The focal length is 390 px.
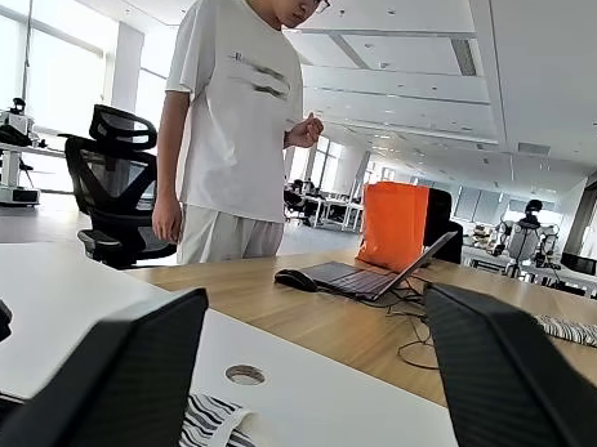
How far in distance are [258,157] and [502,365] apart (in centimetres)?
106.9

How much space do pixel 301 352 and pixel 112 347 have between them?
0.494m

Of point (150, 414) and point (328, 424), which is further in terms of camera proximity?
point (328, 424)

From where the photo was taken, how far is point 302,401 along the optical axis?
1.364ft

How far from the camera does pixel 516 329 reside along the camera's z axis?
66mm

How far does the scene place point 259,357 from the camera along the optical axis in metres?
0.497

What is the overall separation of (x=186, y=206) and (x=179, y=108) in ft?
0.801

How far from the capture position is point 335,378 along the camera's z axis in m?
0.477

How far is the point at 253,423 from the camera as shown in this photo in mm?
367

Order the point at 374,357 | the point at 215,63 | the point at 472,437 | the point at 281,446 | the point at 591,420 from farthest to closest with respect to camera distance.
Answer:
the point at 215,63
the point at 374,357
the point at 281,446
the point at 472,437
the point at 591,420

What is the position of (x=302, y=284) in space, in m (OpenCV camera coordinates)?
(0.009, 0.139, 0.886)

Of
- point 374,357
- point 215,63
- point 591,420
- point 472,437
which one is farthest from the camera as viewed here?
point 215,63

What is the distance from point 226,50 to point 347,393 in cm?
90.0

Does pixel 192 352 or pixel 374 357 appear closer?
pixel 192 352

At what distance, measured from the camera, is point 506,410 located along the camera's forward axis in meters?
0.061

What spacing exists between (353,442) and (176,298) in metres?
0.344

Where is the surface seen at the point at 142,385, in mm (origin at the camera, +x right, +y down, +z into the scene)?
(-28, 29, 71)

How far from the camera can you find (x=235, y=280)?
85.6cm

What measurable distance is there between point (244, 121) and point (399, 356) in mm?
742

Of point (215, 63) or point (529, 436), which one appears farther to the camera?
point (215, 63)

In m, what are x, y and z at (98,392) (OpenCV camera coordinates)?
(-0.030, 0.026, 0.060)

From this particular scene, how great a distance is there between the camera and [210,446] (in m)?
0.325

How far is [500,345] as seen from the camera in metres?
0.064
